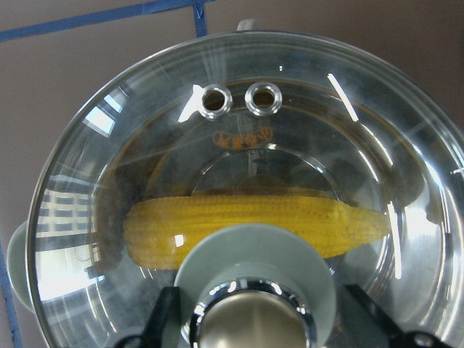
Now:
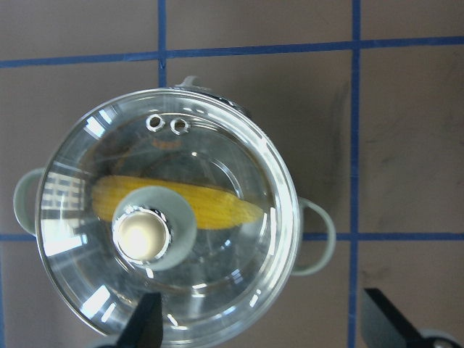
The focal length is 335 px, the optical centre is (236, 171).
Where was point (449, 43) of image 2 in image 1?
out of view
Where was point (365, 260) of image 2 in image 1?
out of view
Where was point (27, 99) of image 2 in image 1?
[16, 85]
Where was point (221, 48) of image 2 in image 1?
out of view
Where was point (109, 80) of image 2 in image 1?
[124, 45]
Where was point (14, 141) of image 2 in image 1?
[5, 145]
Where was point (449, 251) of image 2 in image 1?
out of view
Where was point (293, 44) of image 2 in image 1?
out of view
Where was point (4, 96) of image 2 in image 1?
out of view
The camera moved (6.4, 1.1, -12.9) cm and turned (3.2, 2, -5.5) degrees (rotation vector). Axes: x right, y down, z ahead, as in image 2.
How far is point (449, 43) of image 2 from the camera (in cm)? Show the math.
Match in image 1: out of view, so can't triangulate
Depth by eye: about 39.5 cm
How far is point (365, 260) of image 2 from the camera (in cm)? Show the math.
Match in image 1: out of view, so can't triangulate
Depth by eye: about 41.5 cm
